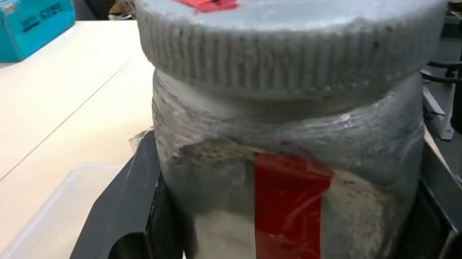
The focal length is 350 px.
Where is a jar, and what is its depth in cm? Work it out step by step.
Pixel: (278, 196)
Opposite edges: (155, 132), (422, 132)
Size in pixels = 422 - 155 = 267 px
Physical size: about 4.7 cm
Depth = focal length * physical size / size in pixels = 350 * 4.7 / 267 = 6.2 cm
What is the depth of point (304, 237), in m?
0.060
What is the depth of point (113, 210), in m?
0.063
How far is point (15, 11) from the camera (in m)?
0.588
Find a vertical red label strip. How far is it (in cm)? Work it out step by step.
Pixel: (291, 182)
Opposite edges: (255, 232), (319, 232)
Size in pixels = 319 - 255 = 64 px
Physical size: about 1.1 cm
Depth = focal length * physical size / size in pixels = 350 * 1.1 / 64 = 6.0 cm
